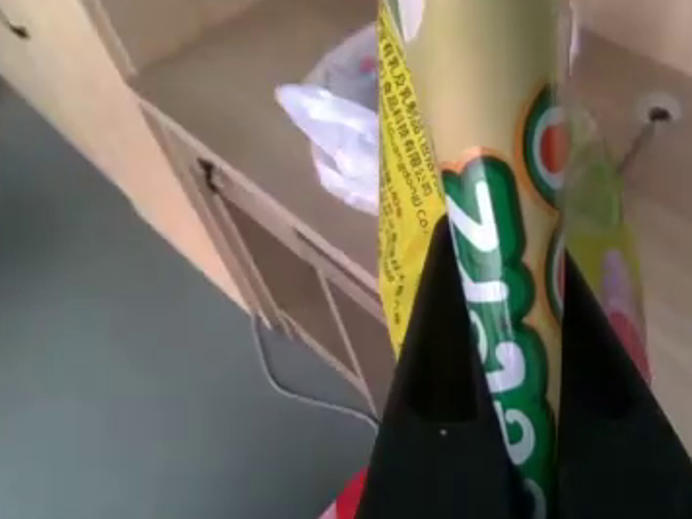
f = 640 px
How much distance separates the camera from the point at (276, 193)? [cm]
Depth: 75.7 cm.
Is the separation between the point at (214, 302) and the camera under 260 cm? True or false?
True.
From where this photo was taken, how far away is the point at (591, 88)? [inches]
Looks like 29.8 in.
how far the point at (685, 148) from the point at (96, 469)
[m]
Somewhere around 1.266 m.
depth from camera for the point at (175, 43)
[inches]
It's roughly 36.9 in from the lens.
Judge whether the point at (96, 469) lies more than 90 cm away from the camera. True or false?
True.
